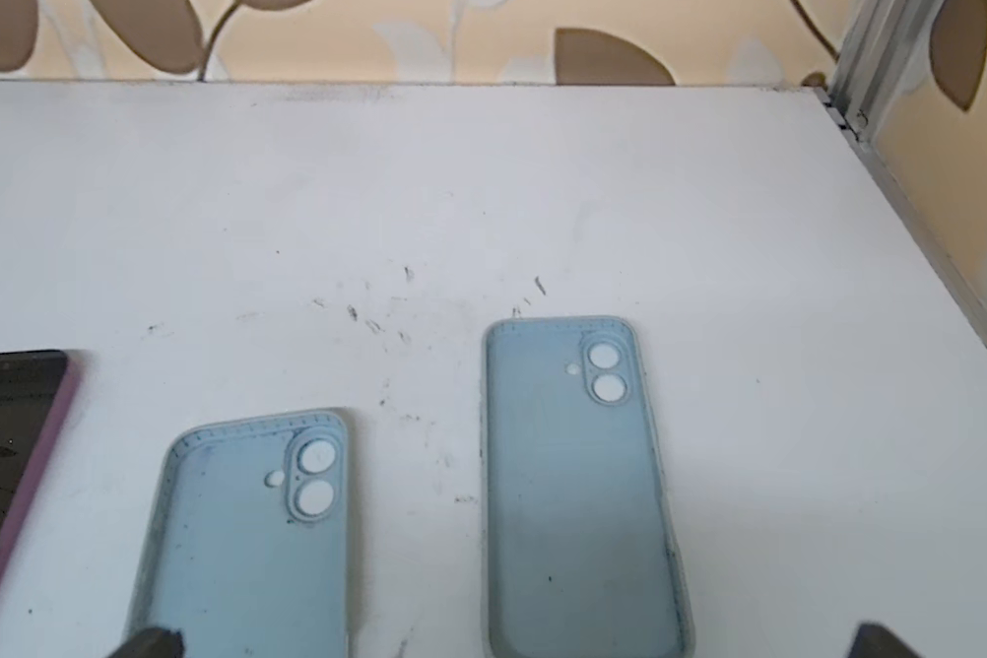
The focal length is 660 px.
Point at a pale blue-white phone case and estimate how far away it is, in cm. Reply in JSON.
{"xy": [587, 606], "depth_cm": 23.9}
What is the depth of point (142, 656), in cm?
8.5
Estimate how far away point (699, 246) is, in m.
0.379
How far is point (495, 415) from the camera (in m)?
0.294
